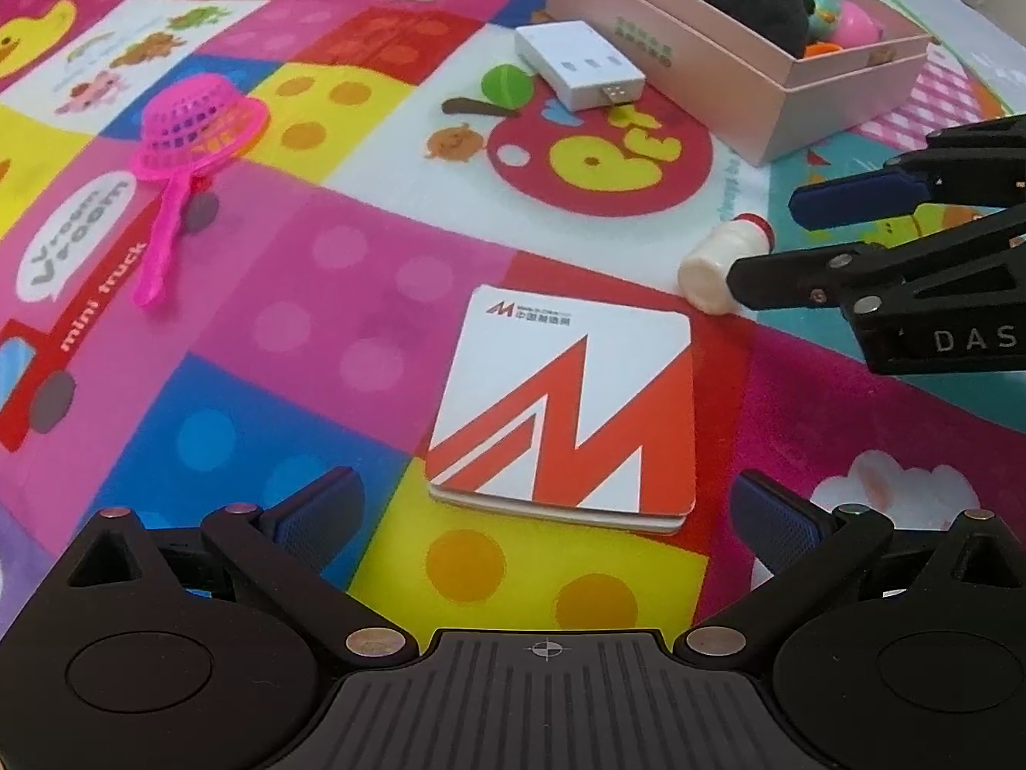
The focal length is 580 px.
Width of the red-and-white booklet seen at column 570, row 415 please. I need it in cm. 8.1
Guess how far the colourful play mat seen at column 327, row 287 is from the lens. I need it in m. 0.217
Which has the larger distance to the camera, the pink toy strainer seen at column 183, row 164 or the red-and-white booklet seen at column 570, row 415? pink toy strainer
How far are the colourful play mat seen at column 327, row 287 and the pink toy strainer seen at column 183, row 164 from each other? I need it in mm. 118
